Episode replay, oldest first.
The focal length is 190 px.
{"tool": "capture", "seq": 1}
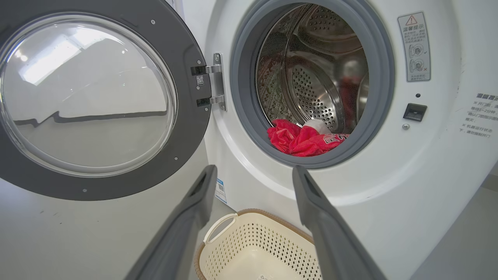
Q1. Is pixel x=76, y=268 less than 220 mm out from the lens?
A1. No.

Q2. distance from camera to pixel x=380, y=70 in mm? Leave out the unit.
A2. 247

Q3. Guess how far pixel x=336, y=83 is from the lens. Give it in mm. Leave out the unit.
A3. 626

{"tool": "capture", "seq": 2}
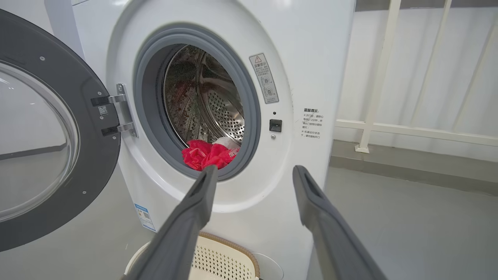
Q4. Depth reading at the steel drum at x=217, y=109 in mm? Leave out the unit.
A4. 783

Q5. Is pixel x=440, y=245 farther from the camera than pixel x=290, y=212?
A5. Yes.

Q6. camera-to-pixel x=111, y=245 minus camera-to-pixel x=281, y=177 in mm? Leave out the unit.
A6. 294

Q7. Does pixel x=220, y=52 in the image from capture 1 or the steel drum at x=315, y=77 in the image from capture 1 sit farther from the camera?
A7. steel drum at x=315, y=77 in the image from capture 1

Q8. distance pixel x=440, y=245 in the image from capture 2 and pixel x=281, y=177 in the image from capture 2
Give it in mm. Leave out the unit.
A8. 662

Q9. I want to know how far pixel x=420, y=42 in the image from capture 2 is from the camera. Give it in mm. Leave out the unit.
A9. 816

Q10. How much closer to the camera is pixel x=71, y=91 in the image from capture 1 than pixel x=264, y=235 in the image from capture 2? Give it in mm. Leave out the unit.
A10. 105

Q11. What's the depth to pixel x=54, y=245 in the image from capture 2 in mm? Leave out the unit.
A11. 633

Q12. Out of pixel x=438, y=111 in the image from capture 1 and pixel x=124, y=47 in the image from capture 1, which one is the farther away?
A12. pixel x=124, y=47 in the image from capture 1

